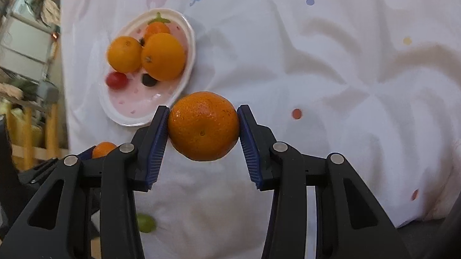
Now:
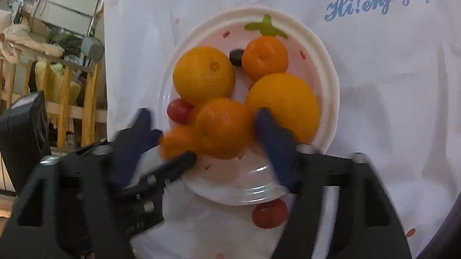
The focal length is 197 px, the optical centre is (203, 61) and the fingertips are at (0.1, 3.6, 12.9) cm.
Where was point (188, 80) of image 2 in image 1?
[114, 52]
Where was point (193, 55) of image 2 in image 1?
[117, 41]
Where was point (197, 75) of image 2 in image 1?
[118, 49]
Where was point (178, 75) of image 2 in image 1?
[109, 53]
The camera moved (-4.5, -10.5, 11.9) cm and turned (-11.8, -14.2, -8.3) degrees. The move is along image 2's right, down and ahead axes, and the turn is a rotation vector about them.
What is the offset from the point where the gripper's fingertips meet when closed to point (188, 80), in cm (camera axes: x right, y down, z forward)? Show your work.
In image 1: (114, 52)
Lens distortion: small
Corrected for the turn = (114, 52) rotated by (11.8, 14.2, 8.3) degrees = (171, 4)
Parallax in y = 4 - 80 = -76 px
Pixels from centre = 4 - 61 = -57 px
Depth = (focal length × move down - pixels from centre × move ahead) / parallax = (197 × (-10.5) - (-57) × 11.9) / (-76) = (-2068.5 - (-678.3)) / (-76) = -1390.2 / (-76) = 18.3 cm
Right of the camera = (x - centre x) × depth / focal length = (188 - 203) × 18.3 / 197 = -1.4 cm
Down from the camera = (y - centre y) × depth / focal length = (80 - 61) × 18.3 / 197 = 1.8 cm
Offset = (right, down, depth) - fingertips = (-1.4, 1.8, 18.3) - (0.1, 3.6, 12.9) = (-1.5, -1.8, 5.4) cm
Between the fingers? no
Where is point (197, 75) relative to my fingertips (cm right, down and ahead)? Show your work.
In image 1: (118, 49)
Lens distortion: small
Corrected for the turn = (118, 49) rotated by (11.8, 14.2, 8.3) degrees = (175, 1)
Parallax in y = 1 - 75 = -74 px
Pixels from centre = 1 - 61 = -60 px
Depth = (focal length × move down - pixels from centre × move ahead) / parallax = (197 × (-10.5) - (-60) × 11.9) / (-74) = (-2068.5 - (-714)) / (-74) = -1354.5 / (-74) = 18.3 cm
Right of the camera = (x - centre x) × depth / focal length = (197 - 203) × 18.3 / 197 = -0.6 cm
Down from the camera = (y - centre y) × depth / focal length = (75 - 61) × 18.3 / 197 = 1.3 cm
Offset = (right, down, depth) - fingertips = (-0.6, 1.3, 18.3) - (0.1, 3.6, 12.9) = (-0.7, -2.3, 5.4) cm
Between the fingers? no
